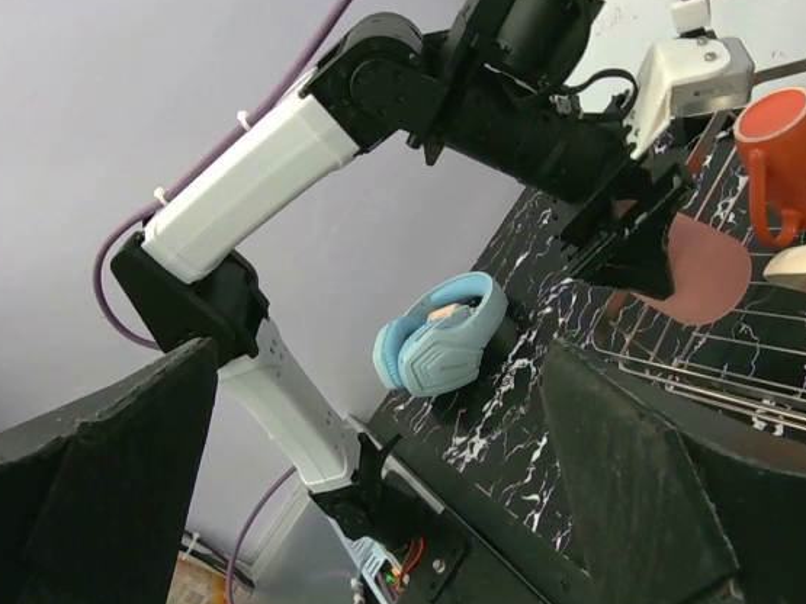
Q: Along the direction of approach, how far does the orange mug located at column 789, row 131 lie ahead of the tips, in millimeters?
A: 273 millimeters
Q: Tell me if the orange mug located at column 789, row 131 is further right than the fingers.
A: yes
